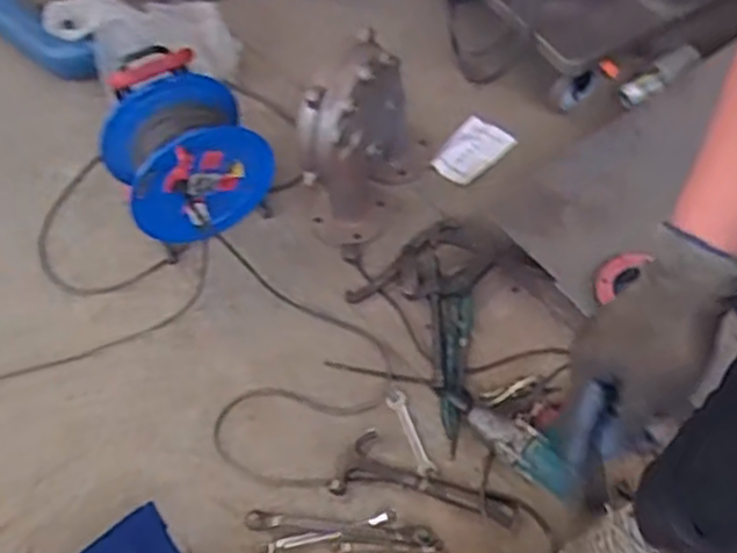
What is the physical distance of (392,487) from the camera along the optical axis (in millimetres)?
1390

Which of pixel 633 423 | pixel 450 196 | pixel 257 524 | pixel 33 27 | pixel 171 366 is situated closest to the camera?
pixel 633 423

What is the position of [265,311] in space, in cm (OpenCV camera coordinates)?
(-20.8, 7.1, 159.7)

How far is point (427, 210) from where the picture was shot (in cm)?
171.4

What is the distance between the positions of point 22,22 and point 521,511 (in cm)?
168.8

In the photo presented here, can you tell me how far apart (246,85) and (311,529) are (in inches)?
45.91

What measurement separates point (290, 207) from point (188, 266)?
0.830ft

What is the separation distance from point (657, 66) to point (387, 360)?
3.225 ft

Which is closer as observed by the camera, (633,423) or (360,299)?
(633,423)

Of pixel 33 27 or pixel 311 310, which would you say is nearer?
pixel 311 310

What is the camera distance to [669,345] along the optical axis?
52.1 centimetres

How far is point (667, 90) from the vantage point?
68.71 inches

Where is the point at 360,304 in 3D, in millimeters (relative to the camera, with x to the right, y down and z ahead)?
(-16, 57, 1595)

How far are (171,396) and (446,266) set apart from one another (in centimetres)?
59.7

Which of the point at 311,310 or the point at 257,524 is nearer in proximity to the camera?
the point at 257,524

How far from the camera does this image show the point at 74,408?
4.999ft

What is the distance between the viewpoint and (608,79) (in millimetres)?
1862

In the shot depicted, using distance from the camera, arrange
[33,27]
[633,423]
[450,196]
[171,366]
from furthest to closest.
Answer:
[33,27]
[450,196]
[171,366]
[633,423]

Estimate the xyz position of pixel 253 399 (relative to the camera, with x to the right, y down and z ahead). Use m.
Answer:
(-0.218, 0.232, 1.506)

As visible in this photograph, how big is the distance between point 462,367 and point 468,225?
1.082 feet

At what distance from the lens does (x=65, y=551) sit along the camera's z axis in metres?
1.384

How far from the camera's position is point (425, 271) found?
5.274ft

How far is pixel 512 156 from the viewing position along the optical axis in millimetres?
1812
